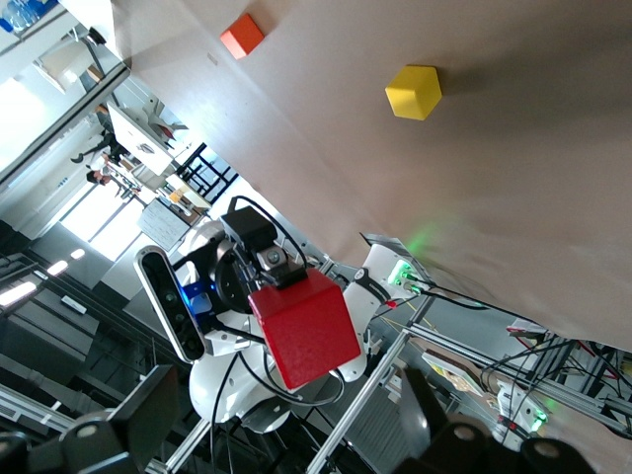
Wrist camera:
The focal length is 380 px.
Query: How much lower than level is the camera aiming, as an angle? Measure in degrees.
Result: 13
